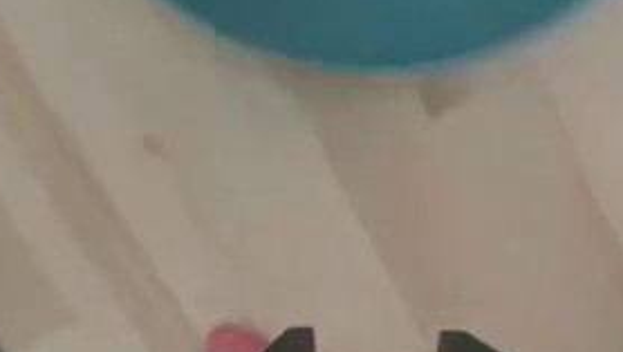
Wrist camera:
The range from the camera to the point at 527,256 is 31.5 centimetres.
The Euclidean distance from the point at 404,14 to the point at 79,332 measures 20.7 centimetres.
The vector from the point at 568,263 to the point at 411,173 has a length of 8.0 centimetres.
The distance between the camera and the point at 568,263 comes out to 31.5 centimetres.
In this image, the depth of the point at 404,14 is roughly 28.8 centimetres.
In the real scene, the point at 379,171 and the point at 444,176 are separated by 2.8 centimetres, point to point.
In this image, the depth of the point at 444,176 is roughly 31.0 centimetres.
